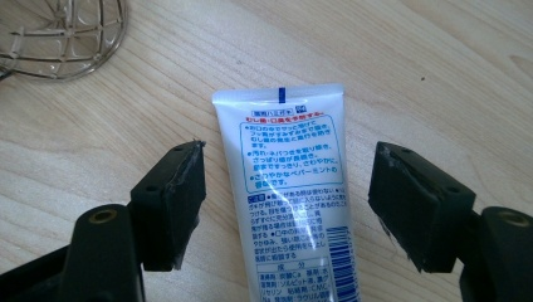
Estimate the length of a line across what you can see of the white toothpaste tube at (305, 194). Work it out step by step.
Physical size ≈ 4.6 cm
Endpoints: (235, 200), (347, 191)
Apparent size = √((347 - 235)² + (200 - 191)²) = 112 px
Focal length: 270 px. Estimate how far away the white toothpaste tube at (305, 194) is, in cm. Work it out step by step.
Depth = focal length · physical size / apparent size = 270 · 4.6 / 112 = 11.1 cm
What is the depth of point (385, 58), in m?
0.143
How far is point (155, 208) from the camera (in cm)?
6.7
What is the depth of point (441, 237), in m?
0.068
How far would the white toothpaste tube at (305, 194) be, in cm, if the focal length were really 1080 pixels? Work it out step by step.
Depth = focal length · physical size / apparent size = 1080 · 4.6 / 112 = 44.4 cm
